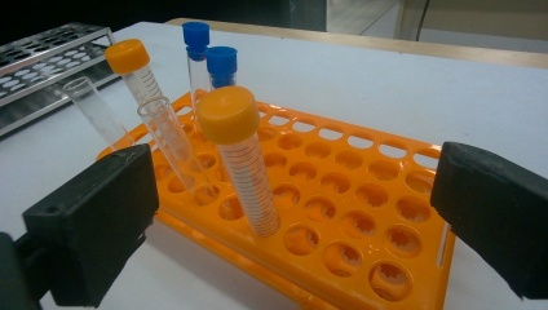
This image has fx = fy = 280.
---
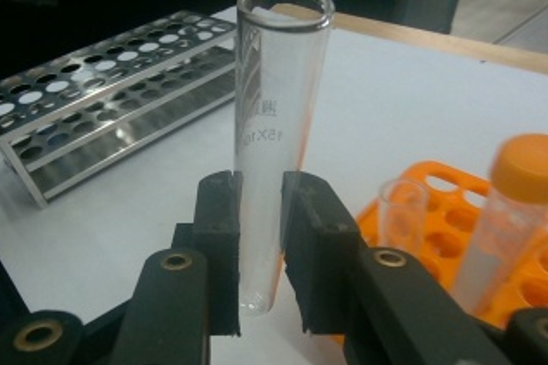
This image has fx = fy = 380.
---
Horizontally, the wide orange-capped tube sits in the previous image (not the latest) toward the left.
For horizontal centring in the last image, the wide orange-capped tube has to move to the left.
